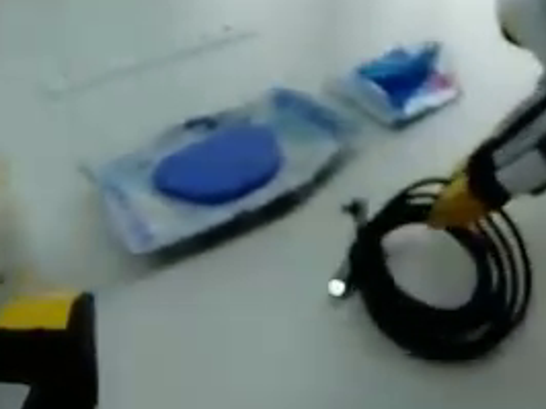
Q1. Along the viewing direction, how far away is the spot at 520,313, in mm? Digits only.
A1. 232

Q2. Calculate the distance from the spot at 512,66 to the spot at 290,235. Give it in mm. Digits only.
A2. 417

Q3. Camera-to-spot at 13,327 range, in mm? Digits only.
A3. 82

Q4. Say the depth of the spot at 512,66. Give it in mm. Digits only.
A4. 498

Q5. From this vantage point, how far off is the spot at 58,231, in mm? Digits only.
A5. 291

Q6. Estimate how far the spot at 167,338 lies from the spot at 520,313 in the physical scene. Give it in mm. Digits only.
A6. 208

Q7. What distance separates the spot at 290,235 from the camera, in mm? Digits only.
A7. 297

